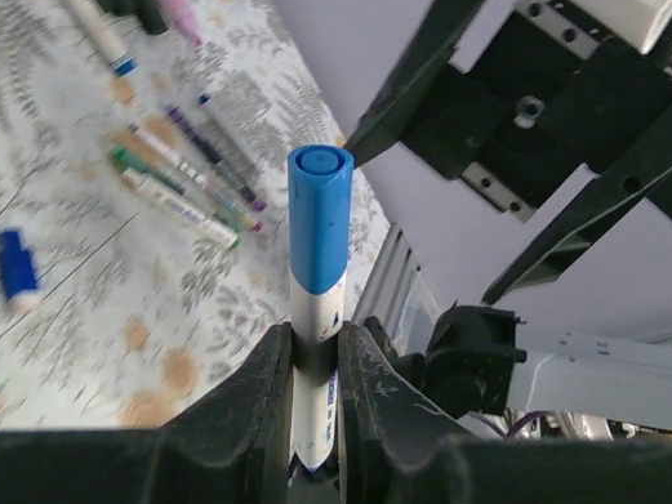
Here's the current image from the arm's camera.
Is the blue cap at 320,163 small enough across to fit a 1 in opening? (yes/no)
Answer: Yes
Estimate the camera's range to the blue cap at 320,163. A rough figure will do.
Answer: ~4 in
